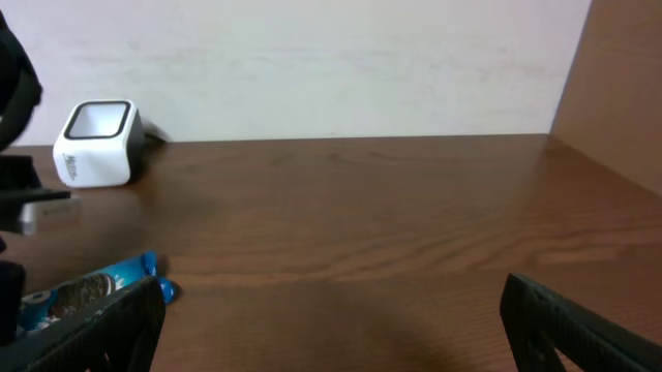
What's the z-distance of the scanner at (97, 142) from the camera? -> Roughly 41.7 cm.
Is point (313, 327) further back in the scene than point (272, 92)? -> No.
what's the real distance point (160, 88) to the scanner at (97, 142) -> Roughly 14.6 cm.
